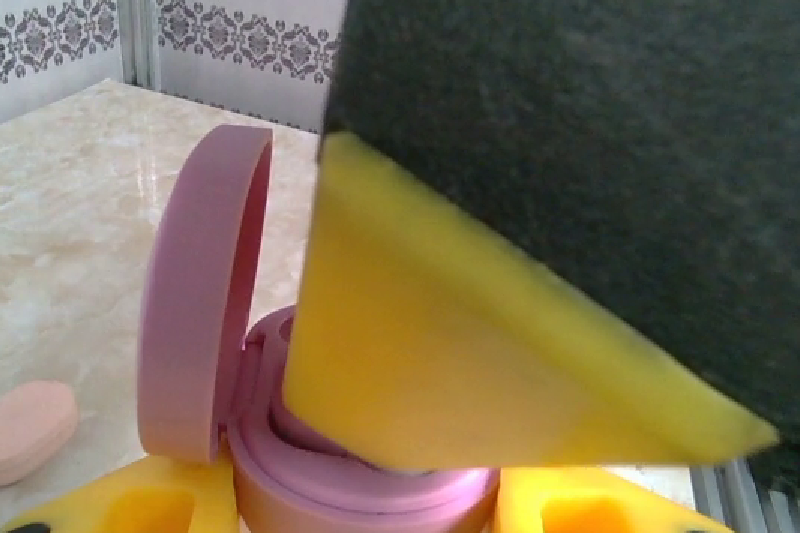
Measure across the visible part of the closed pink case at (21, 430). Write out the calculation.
Physical size ≈ 4.4 cm
Edge pixels: (0, 398), (44, 465)
Apparent size = √((44 − 0)² + (465 − 398)²) = 80 px
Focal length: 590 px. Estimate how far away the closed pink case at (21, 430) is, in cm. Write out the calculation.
Distance = focal length × physical size / apparent size = 590 × 4.4 / 80 = 32.5 cm
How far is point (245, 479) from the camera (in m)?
0.07
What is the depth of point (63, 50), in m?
0.72
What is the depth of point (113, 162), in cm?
60.8
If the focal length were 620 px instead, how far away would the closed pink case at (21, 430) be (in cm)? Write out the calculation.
Distance = focal length × physical size / apparent size = 620 × 4.4 / 80 = 34.1 cm
